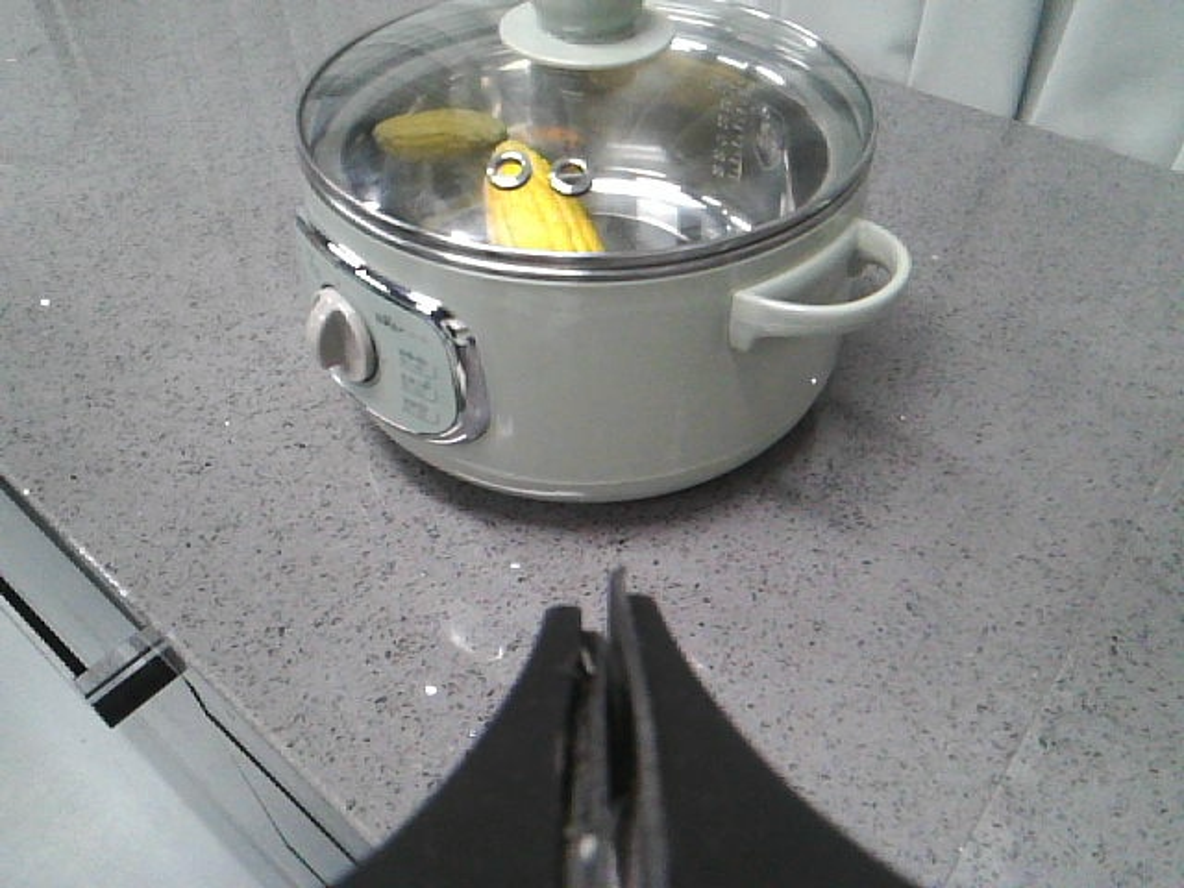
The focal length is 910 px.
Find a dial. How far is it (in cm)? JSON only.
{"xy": [343, 337], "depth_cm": 35.2}
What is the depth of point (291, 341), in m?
0.491
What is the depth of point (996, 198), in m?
0.591
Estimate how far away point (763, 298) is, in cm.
31.5
